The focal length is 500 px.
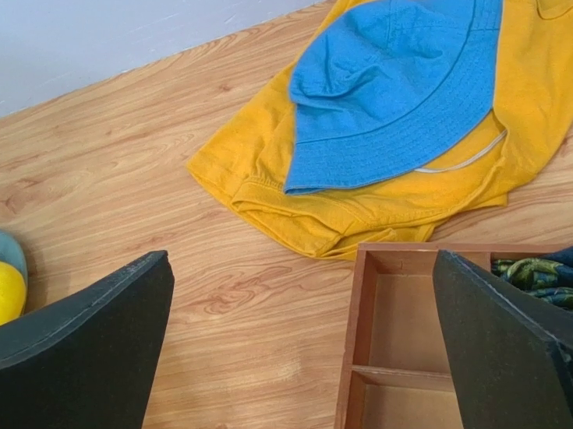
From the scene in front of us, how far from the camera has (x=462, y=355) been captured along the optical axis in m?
0.12

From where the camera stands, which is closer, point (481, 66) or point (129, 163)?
point (481, 66)

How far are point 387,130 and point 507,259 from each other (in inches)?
6.42

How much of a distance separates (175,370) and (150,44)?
39.4cm

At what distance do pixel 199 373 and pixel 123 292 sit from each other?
0.32 meters

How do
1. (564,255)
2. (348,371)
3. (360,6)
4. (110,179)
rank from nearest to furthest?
(564,255) → (348,371) → (360,6) → (110,179)

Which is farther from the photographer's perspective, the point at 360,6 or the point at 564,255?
the point at 360,6

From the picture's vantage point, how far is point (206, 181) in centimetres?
49.9

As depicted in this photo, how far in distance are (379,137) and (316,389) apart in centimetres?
21.5

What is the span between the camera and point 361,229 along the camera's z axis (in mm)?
404

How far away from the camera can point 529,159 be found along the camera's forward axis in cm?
37.9

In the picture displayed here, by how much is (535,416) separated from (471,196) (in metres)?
0.32

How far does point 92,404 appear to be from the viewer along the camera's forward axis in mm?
97

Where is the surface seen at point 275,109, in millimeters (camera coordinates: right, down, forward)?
(-11, -106, 507)

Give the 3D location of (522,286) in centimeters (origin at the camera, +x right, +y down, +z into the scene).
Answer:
(14.7, 4.5, 30.7)

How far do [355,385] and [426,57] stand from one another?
0.960ft

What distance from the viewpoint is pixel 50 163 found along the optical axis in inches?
23.78

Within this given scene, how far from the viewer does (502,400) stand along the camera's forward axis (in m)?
0.10

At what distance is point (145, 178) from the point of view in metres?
0.54

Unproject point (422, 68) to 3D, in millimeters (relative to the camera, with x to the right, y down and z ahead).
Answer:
(123, -132, 448)

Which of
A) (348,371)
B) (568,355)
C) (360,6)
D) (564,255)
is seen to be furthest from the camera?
(360,6)

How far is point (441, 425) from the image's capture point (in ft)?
1.07

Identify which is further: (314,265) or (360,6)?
(360,6)
